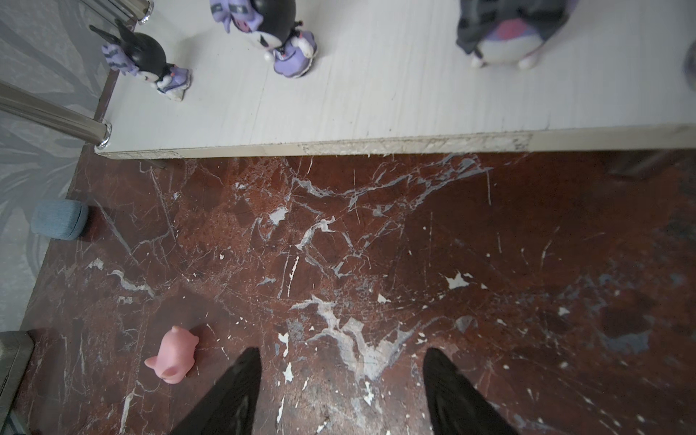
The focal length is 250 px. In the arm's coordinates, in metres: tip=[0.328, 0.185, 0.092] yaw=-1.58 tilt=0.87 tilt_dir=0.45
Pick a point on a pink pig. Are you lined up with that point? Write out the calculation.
Pink pig: pixel (172, 363)
Going straight down, the gripper lands at: (392, 331)
Offset right in the picture ≈ -0.198 m
Offset up in the picture ≈ -0.033 m
Picture right, in the arm's axes = (cos(yaw), sin(yaw)) = (cos(-1.58), sin(-1.58)) = (-0.009, -1.000)
Picture up, in the arm's axes = (-sin(yaw), cos(yaw)) = (1.000, -0.009)
Move = offset right * picture right + offset up * picture up = -0.198 * (-0.009, -1.000) + (-0.033) * (1.000, -0.009) = (-0.031, 0.198) m
New position = tip + move = (0.328, 0.185) + (-0.031, 0.198) = (0.297, 0.383) m
Distance to move = sqrt((-0.031)^2 + 0.198^2) = 0.200 m
Lined up (within 0.02 m)? 0.200 >= 0.02, so no
